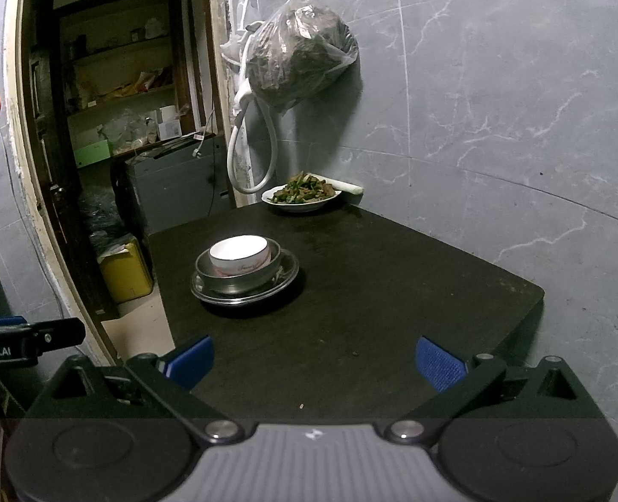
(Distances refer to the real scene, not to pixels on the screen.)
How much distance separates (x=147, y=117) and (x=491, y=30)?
214.1 cm

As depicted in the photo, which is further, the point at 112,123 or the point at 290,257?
the point at 112,123

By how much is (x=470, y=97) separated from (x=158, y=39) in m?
2.166

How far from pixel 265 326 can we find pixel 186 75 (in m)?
2.065

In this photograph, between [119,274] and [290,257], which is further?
[119,274]

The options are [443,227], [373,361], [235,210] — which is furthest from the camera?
[235,210]

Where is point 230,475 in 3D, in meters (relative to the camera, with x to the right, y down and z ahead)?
(-0.013, 0.036, 0.040)

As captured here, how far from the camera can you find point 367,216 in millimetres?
701

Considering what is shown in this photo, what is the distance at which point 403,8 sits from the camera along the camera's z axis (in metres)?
0.438

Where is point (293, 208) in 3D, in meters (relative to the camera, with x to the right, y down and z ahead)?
(-0.035, -0.099, 0.736)

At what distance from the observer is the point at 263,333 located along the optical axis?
38.5cm

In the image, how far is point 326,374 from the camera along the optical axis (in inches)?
12.50

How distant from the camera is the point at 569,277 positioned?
1.136 feet

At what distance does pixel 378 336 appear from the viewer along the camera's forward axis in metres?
0.362

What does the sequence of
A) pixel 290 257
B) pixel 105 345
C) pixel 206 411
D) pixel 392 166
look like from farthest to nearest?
1. pixel 105 345
2. pixel 392 166
3. pixel 290 257
4. pixel 206 411

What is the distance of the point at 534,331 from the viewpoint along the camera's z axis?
42.0 centimetres

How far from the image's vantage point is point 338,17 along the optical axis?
21.06 inches

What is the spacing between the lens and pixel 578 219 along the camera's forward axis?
0.317 m

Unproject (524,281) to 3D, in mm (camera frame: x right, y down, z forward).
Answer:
(338, 47, 413)

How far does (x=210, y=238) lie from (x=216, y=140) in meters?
0.785

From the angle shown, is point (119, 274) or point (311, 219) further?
point (119, 274)

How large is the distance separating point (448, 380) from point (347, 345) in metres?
0.266

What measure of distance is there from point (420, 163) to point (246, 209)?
45.8 centimetres
